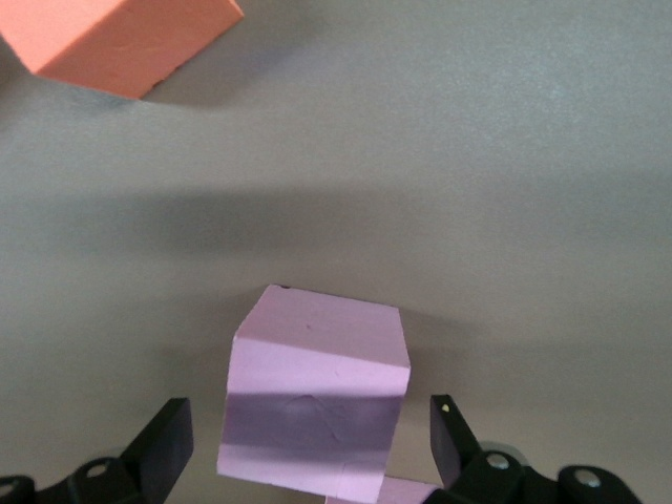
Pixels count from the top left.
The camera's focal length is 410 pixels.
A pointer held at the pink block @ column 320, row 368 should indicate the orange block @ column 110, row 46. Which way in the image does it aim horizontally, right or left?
left
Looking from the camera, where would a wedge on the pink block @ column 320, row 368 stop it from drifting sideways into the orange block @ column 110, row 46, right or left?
left
